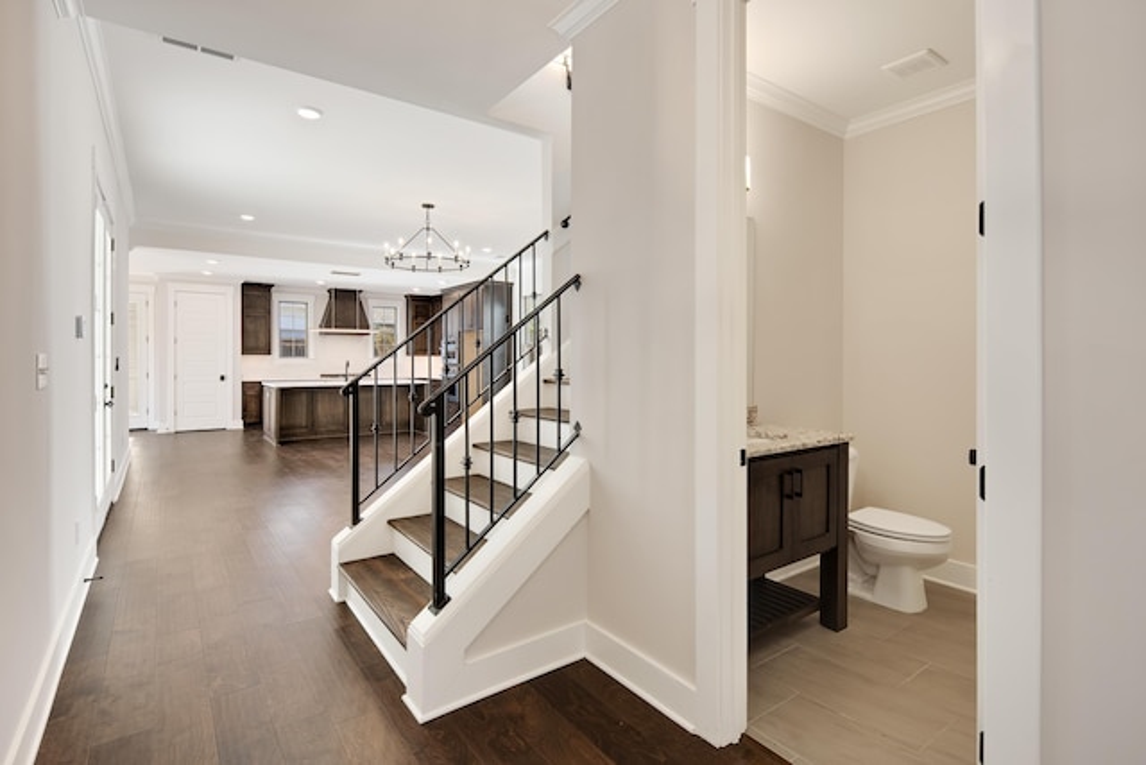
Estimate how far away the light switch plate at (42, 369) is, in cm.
202.1
